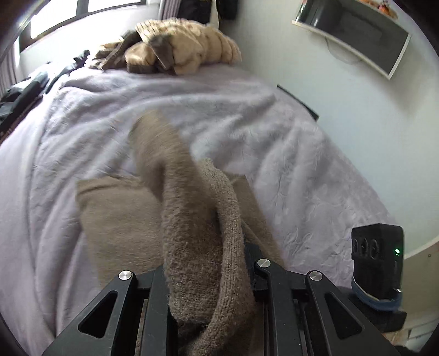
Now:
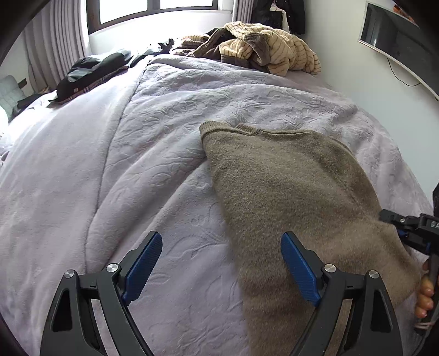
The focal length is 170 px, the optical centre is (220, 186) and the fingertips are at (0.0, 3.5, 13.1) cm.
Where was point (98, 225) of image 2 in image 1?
[39, 285]
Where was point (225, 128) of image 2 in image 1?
[91, 187]
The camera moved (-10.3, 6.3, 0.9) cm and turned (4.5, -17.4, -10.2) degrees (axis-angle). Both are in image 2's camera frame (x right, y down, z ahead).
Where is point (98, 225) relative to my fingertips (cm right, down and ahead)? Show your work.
Match in image 1: (39, 285)
Lens distortion: too large to triangulate
Depth by eye ≈ 15.7 cm
Right of the camera ≈ -14.4 cm
Down from the camera ≈ 4.5 cm
From the fingertips = (right, down, depth) - fingertips = (-14.4, 4.5, 15.7) - (0.0, 3.5, 13.1) = (-14.4, 1.0, 2.6) cm
Would the fingertips close on that exact spot? no
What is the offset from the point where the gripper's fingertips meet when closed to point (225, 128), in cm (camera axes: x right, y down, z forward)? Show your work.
Match in image 1: (91, 187)
Lens distortion: too large to triangulate
Depth by eye ≈ 20.4 cm
Right of the camera ≈ 0.6 cm
Down from the camera ≈ -7.3 cm
From the fingertips = (right, down, depth) - fingertips = (0.6, -7.3, 20.4) - (0.0, 3.5, 13.1) = (0.6, -10.8, 7.3) cm
Would the fingertips close on that exact spot? no
